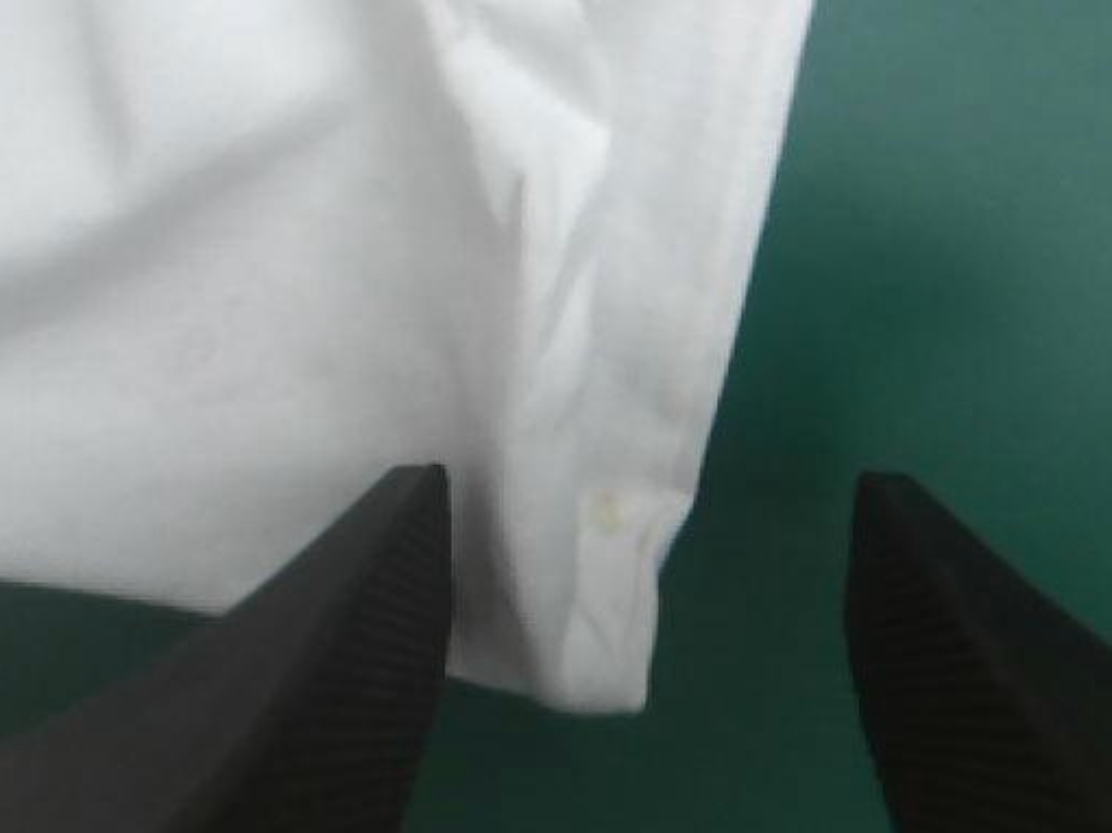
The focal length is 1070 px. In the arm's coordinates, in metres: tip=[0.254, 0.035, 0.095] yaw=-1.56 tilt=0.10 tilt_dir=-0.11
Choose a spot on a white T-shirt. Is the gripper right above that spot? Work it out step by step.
White T-shirt: at (367, 105)
Spot straight below the gripper: (647, 486)
Gap right in the image ≈ -0.033 m
Gap up in the image ≈ 0.047 m
Image right, in the arm's axes = (cos(yaw), sin(yaw)) = (cos(-1.56), sin(-1.56)) = (0.011, -1.000)
Image up, in the arm's axes = (-sin(yaw), cos(yaw)) = (1.000, 0.011)
Move = gap right × image right + gap up × image up = -0.033 × (0.011, -1.000) + 0.047 × (1.000, 0.011) = (0.047, 0.034) m
Target = tip + move = (0.254, 0.035) + (0.047, 0.034) = (0.301, 0.069) m
Length of the move = √(0.047² + 0.034²) = 0.058 m
Lined up (within 0.02 m)? 0.058 ≥ 0.02, so no
